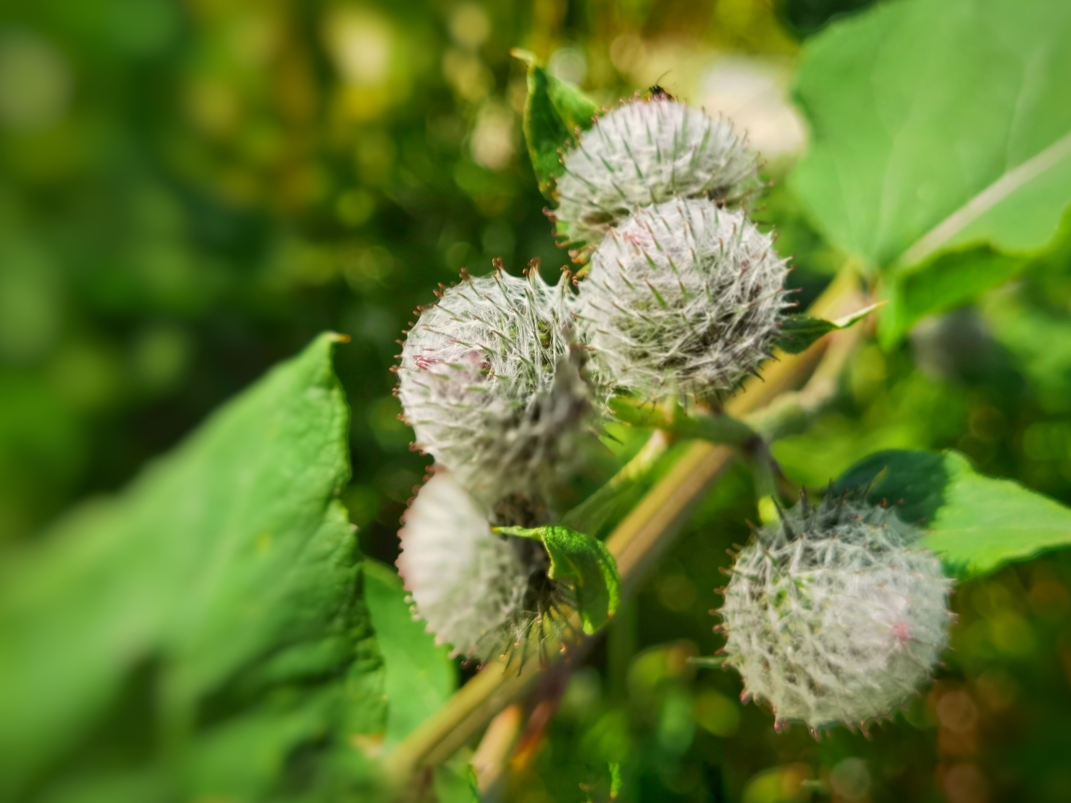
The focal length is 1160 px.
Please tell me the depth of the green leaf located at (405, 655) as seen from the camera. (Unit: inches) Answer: 5.6 inches
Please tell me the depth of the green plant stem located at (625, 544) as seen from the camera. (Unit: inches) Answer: 5.2 inches
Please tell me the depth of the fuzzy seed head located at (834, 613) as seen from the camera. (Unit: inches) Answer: 4.3 inches
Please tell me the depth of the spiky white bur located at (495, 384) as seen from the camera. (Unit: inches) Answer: 4.4 inches
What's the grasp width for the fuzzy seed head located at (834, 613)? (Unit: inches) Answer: 0.9 inches
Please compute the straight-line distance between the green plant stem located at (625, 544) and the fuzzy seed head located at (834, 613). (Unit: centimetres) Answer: 2.9 centimetres
